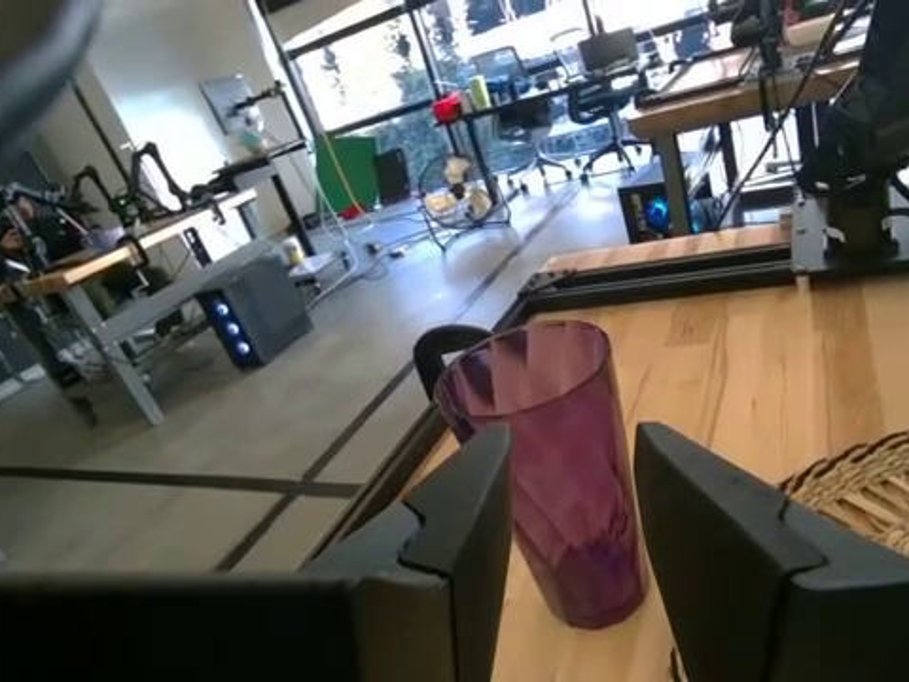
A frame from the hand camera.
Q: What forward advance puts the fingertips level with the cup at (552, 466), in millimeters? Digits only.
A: 151
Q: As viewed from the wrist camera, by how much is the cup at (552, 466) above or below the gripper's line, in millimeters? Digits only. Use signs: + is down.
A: 94
